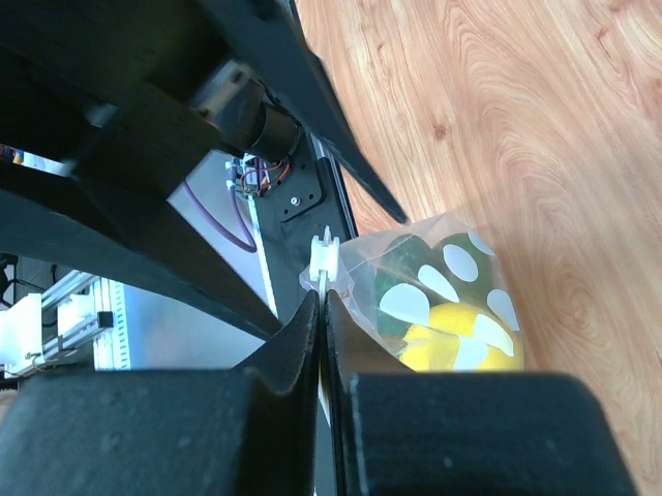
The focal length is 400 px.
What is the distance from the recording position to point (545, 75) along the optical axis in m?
0.332

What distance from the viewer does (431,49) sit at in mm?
399

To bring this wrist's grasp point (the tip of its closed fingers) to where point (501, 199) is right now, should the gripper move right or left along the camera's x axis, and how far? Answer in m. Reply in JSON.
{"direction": "right", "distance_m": 0.151}

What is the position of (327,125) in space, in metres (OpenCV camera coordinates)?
(0.000, -0.036, 0.119)

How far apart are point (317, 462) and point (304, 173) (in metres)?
0.398

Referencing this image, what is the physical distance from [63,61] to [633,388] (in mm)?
361

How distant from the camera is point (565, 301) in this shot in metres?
0.305

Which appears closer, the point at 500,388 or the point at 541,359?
the point at 500,388

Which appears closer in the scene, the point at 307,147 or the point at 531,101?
the point at 531,101

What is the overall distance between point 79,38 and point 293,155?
38.4cm

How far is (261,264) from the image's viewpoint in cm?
50.4

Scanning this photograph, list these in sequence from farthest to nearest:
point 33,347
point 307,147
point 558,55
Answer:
point 33,347 → point 307,147 → point 558,55

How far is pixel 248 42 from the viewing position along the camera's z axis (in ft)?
0.346

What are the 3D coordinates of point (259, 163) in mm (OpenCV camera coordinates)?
(-88, -108, 524)

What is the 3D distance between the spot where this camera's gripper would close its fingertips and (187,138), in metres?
0.082

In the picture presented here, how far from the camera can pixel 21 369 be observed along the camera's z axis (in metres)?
0.830

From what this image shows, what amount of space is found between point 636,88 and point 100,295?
826mm

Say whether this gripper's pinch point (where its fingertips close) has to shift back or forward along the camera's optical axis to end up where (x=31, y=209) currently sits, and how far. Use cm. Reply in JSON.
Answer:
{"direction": "back", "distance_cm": 4.6}

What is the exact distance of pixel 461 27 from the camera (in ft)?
1.253

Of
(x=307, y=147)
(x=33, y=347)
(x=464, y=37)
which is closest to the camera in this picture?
(x=464, y=37)

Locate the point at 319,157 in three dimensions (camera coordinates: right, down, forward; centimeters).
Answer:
(-0.9, -10.3, 46.6)

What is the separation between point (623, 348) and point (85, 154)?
1.120 feet

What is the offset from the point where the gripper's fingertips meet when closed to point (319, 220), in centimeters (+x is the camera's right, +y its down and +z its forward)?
(-0.7, -4.9, 30.8)

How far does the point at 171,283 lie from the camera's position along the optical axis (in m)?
0.126

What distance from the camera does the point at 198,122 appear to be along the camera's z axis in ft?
0.500

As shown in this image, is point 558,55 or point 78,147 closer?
point 78,147

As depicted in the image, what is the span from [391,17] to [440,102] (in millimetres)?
126
